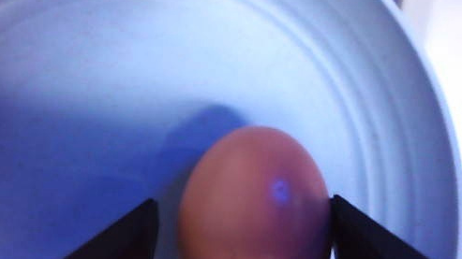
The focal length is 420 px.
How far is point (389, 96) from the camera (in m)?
0.161
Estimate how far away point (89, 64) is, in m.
0.141
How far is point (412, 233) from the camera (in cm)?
16.0
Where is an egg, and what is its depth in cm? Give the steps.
Location: (255, 226)
Opposite edges: (178, 228), (330, 228)
Span in pixels = 330 - 178 = 152 px
True span: about 4.0 cm
Depth = focal length * true span / span in pixels = 420 * 4.0 / 152 = 11.1 cm
